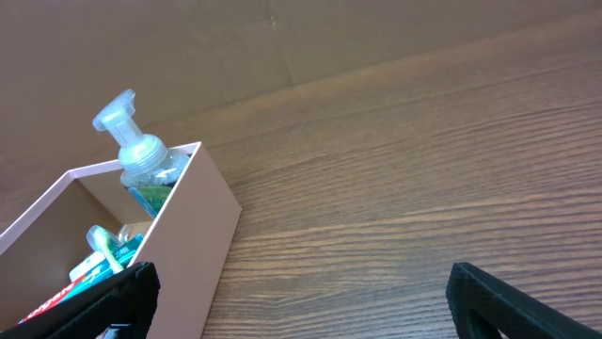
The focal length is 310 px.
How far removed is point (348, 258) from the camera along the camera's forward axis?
0.28 metres

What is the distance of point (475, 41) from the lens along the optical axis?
1.721 feet

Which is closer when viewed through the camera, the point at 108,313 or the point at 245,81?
the point at 108,313

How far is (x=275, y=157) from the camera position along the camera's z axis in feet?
1.44

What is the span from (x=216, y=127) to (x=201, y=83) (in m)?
0.12

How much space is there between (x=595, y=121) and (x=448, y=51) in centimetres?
27.0

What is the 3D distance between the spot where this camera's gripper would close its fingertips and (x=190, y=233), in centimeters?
20.1

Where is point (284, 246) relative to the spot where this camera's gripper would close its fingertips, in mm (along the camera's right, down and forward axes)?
(-14, 45, 217)

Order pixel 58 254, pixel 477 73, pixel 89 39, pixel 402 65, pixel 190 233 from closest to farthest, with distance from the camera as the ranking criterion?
pixel 190 233
pixel 58 254
pixel 477 73
pixel 402 65
pixel 89 39

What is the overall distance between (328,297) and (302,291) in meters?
0.03

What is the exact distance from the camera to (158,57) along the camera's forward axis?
0.59m

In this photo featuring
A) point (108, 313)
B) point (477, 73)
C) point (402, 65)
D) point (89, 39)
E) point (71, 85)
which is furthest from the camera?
point (71, 85)

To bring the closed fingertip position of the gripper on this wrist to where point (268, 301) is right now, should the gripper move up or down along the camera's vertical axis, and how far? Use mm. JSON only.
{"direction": "down", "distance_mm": 84}

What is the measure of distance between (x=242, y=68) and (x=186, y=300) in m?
0.46

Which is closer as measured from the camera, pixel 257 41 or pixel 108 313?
pixel 108 313

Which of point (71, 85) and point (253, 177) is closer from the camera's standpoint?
point (253, 177)

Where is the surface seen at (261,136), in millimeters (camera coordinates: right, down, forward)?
(-59, -52, 498)

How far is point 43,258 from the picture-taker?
316mm

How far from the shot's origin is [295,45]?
563mm

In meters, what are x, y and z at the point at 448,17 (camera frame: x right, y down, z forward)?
(0.255, -0.256, 0.514)

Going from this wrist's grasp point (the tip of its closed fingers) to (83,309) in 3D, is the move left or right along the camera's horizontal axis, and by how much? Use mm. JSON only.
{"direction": "left", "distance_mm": 46}

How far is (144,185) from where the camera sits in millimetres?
297

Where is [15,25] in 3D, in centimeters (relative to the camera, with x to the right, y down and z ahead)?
(-52.8, -26.6, 56.7)

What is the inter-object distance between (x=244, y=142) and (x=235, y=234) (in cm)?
19.5

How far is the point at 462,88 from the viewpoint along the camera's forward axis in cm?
43.0

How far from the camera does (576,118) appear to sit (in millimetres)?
325

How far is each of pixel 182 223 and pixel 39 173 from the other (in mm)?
616
